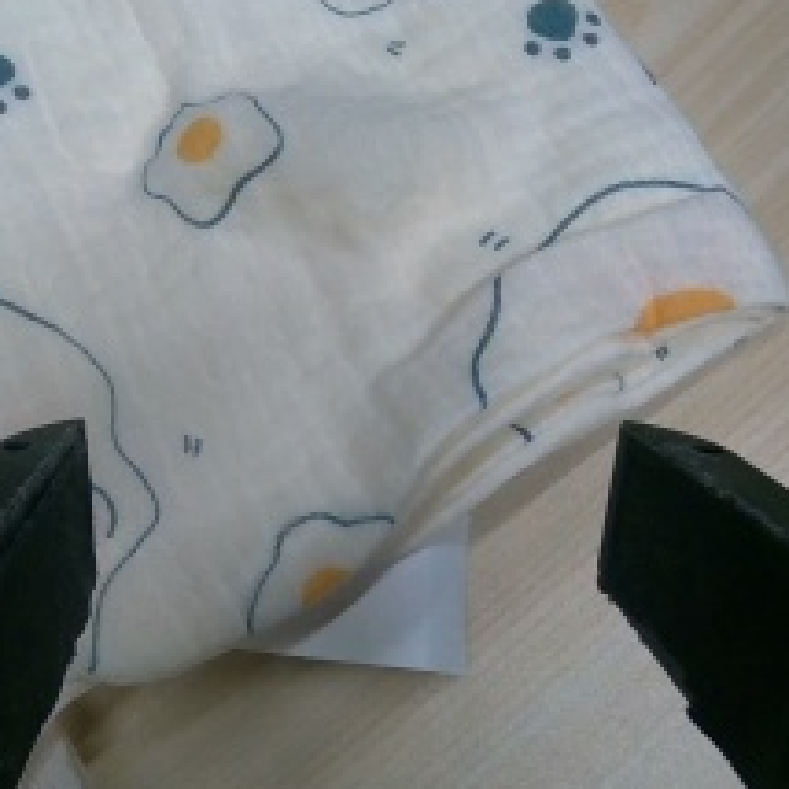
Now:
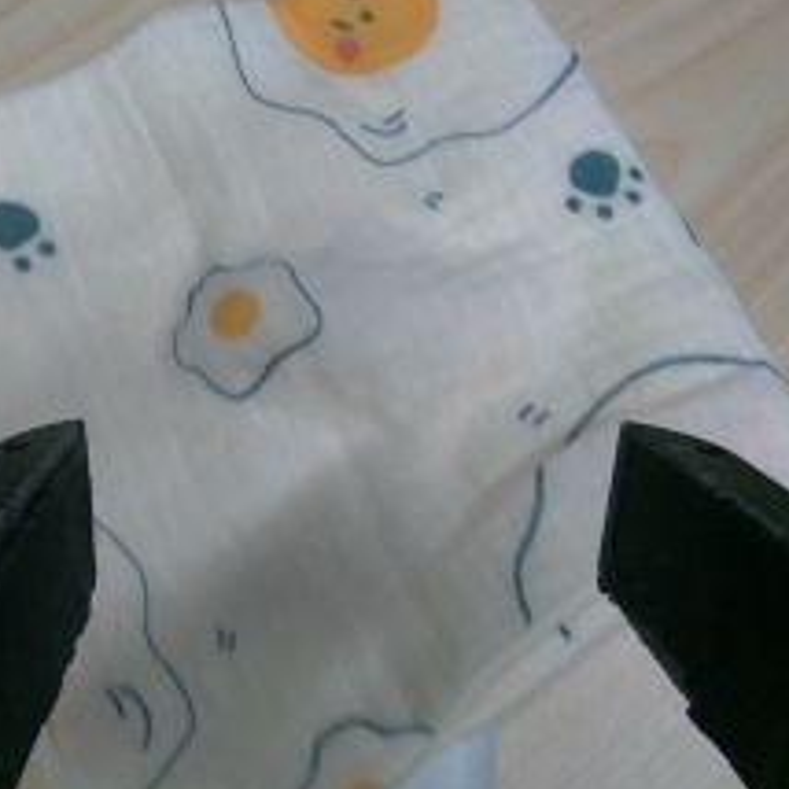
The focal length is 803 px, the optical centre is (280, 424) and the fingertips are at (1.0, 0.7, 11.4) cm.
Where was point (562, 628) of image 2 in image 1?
[521, 429]
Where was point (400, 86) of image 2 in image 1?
out of view
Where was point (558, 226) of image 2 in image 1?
[517, 68]
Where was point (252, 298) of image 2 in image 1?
[217, 124]
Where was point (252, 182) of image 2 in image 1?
[219, 29]
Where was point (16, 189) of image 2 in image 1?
out of view
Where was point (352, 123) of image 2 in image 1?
out of view
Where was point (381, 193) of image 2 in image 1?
[345, 41]
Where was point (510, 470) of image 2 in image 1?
[471, 287]
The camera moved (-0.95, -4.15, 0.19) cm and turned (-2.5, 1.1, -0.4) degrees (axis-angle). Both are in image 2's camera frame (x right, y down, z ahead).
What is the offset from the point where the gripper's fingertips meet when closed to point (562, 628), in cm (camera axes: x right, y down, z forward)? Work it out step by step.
Same point in image 1: (521, 429)
Lens distortion: small
Without the rotation = (521, 429) rotated by (2.5, -1.1, 0.4) degrees = (505, 396)
Parallax in y = 396 - 628 = -232 px
Pixels from centre = 396 - 424 = -28 px
Depth = (focal length × move down - pixels from centre × move ahead) / parallax = (803 × (-4.15) - (-28) × 0.19) / (-232) = (-3332.45 - (-5.32)) / (-232) = -3327.13 / (-232) = 14.3 cm
Right of the camera = (x - centre x) × depth / focal length = (562 - 280) × 14.3 / 803 = 5.0 cm
Down from the camera = (y - centre y) × depth / focal length = (628 - 424) × 14.3 / 803 = 3.6 cm
From the fingertips = (right, down, depth) - fingertips = (5.0, 3.6, 14.3) - (1.0, 0.7, 11.4) = (4.0, 2.9, 2.9) cm
If I closed now, would that point be between the fingertips? no
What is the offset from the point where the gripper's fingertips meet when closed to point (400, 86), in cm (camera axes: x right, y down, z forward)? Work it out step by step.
Same point in image 1: out of view, so can't triangulate
Estimated depth ≈ 16.9 cm
Right of the camera = (x - centre x) × depth / focal length = (400 - 280) × 16.9 / 803 = 2.5 cm
Down from the camera = (y - centre y) × depth / focal length = (86 - 424) × 16.9 / 803 = -7.1 cm
From the fingertips = (right, down, depth) - fingertips = (2.5, -7.1, 16.9) - (1.0, 0.7, 11.4) = (1.5, -7.8, 5.5) cm
If I closed now, would that point be between the fingertips? no
